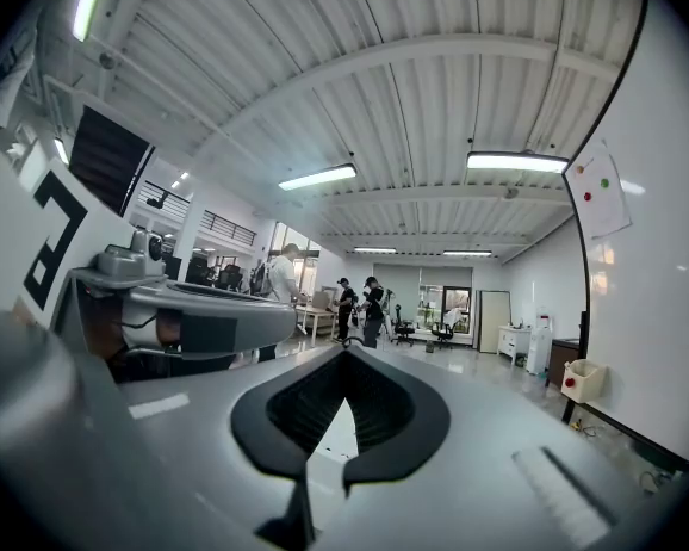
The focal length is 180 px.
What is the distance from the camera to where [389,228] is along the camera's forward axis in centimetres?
401.5

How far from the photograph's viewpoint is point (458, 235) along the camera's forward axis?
3.623 m

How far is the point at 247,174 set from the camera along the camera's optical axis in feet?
8.237

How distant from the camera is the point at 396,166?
2.032 metres

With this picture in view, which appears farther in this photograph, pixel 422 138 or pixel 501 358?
pixel 501 358

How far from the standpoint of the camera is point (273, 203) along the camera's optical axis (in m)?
3.348

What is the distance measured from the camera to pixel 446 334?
4.602 meters

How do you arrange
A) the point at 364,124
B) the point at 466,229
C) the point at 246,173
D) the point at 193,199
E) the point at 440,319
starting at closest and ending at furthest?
1. the point at 364,124
2. the point at 193,199
3. the point at 246,173
4. the point at 466,229
5. the point at 440,319

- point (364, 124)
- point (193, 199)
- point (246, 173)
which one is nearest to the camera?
point (364, 124)

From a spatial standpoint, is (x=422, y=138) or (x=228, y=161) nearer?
(x=422, y=138)

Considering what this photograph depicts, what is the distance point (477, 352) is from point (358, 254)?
4304 mm

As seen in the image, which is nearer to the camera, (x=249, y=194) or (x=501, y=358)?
(x=249, y=194)

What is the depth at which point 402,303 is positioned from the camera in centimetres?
505.7

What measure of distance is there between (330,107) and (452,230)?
11.175ft

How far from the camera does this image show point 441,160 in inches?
68.59

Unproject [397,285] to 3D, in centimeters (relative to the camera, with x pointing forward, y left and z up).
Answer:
(514.6, -156.2, -30.7)

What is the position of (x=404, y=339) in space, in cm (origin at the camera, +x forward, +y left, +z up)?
(505.3, -178.3, -191.9)

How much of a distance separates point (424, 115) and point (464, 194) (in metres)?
1.238

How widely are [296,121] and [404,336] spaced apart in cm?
552.5

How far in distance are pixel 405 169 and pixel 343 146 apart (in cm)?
86.6

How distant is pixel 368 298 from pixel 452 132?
255.1 centimetres

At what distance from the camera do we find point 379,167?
6.927 feet

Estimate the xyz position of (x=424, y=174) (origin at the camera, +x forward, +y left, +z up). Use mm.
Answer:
(2064, -1079, 1346)
